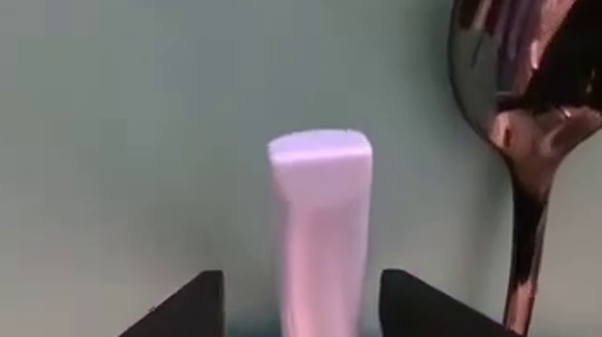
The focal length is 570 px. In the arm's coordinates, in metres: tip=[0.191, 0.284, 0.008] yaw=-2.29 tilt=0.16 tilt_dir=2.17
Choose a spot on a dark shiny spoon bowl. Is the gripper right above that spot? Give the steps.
Dark shiny spoon bowl: at (575, 2)
Where the gripper would land: (317, 302)
Offset right in the picture: about 0.035 m
Offset up in the picture: about 0.056 m
Picture right, in the arm's axes = (cos(yaw), sin(yaw)) = (cos(-2.29), sin(-2.29)) = (-0.659, -0.752)
Picture up, in the arm's axes = (-sin(yaw), cos(yaw)) = (0.752, -0.659)
Move = offset right * picture right + offset up * picture up = 0.035 * (-0.659, -0.752) + 0.056 * (0.752, -0.659) = (0.019, -0.063) m
New position = tip + move = (0.191, 0.284) + (0.019, -0.063) = (0.210, 0.221) m
Distance to move = sqrt(0.019^2 + (-0.063)^2) = 0.066 m
Lined up (within 0.02 m)? 0.066 >= 0.02, so no
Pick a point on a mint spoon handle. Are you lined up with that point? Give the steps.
Mint spoon handle: at (320, 243)
Where the gripper would land: (317, 302)
Offset right in the picture: about -0.001 m
Offset up in the picture: about 0.019 m
Picture right, in the arm's axes = (cos(yaw), sin(yaw)) = (cos(-2.29), sin(-2.29)) = (-0.659, -0.752)
Picture up, in the arm's axes = (-sin(yaw), cos(yaw)) = (0.752, -0.659)
Move = offset right * picture right + offset up * picture up = -0.001 * (-0.659, -0.752) + 0.019 * (0.752, -0.659) = (0.015, -0.012) m
New position = tip + move = (0.191, 0.284) + (0.015, -0.012) = (0.206, 0.272) m
Distance to move = sqrt(0.015^2 + (-0.012)^2) = 0.019 m
Lined up (within 0.02 m)? 0.019 < 0.02, so yes
